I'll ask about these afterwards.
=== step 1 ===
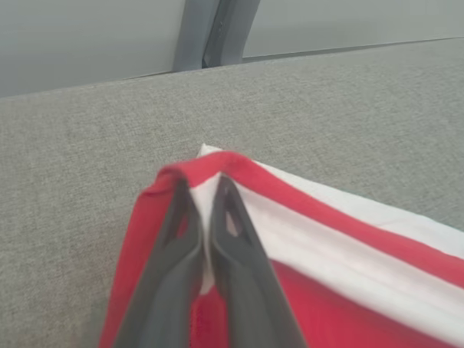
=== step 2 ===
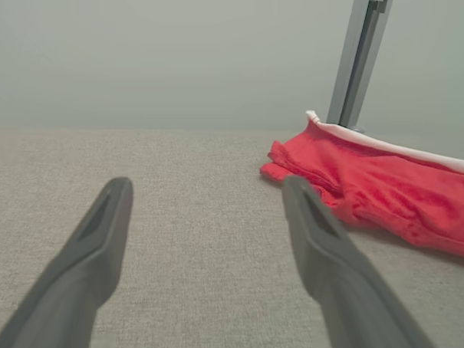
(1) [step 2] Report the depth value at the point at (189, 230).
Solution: 0.272 metres
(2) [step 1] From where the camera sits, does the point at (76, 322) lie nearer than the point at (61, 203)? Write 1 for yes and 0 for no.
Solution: 1
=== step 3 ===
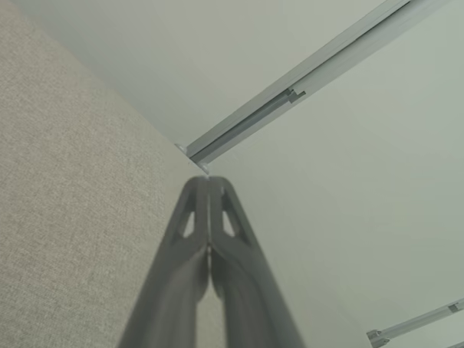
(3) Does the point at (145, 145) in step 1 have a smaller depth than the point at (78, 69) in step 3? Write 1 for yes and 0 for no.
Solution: 1
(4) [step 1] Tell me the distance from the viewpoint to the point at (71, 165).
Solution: 0.178 metres
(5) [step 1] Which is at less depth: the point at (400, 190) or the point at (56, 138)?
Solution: The point at (56, 138)
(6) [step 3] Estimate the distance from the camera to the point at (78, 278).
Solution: 0.214 metres
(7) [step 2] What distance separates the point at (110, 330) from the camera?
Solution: 0.202 metres
